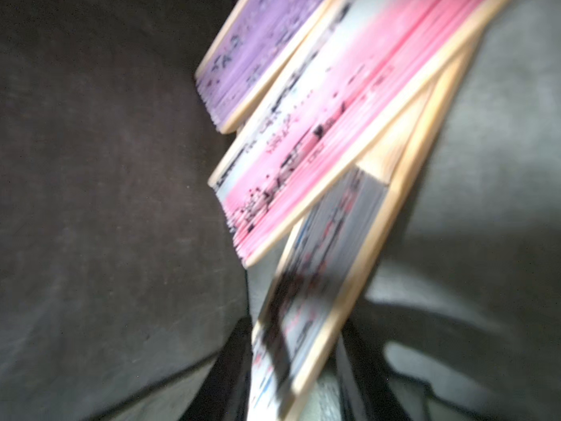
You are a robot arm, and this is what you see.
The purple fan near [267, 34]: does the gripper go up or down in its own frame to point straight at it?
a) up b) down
a
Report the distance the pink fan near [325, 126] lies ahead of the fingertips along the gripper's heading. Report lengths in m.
0.012 meters.
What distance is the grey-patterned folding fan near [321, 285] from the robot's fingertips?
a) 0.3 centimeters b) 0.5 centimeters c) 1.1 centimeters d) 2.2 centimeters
d
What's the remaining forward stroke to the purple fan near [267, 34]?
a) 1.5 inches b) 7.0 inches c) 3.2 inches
a
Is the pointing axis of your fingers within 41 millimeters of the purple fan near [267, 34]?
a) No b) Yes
a
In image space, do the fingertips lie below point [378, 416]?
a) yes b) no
b
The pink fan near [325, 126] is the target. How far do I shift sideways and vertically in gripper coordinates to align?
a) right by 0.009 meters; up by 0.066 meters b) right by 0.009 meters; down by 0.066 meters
a
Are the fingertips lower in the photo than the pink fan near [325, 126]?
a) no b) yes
b
